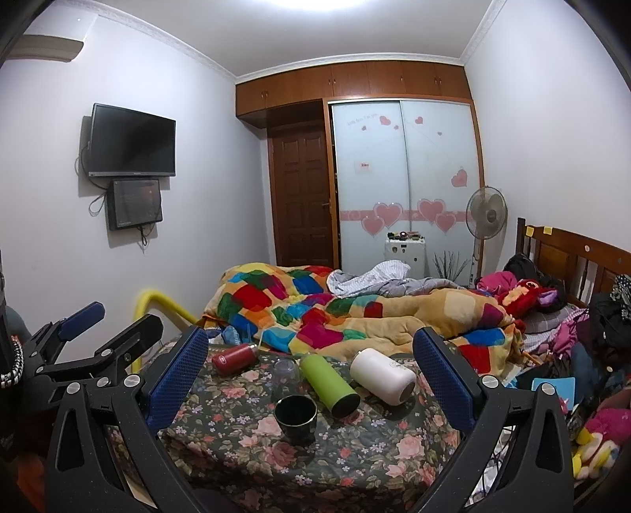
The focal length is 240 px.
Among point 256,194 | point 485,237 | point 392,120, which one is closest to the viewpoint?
point 485,237

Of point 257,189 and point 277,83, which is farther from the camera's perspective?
point 257,189

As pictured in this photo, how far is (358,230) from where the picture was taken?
2.34 m

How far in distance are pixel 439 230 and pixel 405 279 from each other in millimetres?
1384

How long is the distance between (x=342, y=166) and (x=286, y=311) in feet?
5.47

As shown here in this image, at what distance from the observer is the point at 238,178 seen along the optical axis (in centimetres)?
249.5

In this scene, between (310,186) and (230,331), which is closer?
(230,331)

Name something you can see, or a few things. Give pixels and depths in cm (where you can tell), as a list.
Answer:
- green bottle (329, 384): 44.0 cm
- clear glass (284, 373)
- dark cup (295, 414): 38.2 cm
- red flask (235, 358): 56.5 cm
- floral-covered table (355, 446): 33.8 cm
- white bottle (382, 375): 42.4 cm

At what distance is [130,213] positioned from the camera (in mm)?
1137

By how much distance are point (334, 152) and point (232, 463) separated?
2400 millimetres

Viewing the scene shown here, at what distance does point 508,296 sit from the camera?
0.86 metres

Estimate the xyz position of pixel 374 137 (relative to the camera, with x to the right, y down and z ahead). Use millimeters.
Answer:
(642, -1184, 2064)

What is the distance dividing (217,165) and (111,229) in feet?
4.24

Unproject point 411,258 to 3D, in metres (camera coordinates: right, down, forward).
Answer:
(0.866, -0.021, 1.920)

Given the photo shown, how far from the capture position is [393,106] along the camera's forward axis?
1.92 m

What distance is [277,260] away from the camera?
3.31 meters

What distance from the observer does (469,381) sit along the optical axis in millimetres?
73

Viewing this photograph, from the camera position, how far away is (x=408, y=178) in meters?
2.07
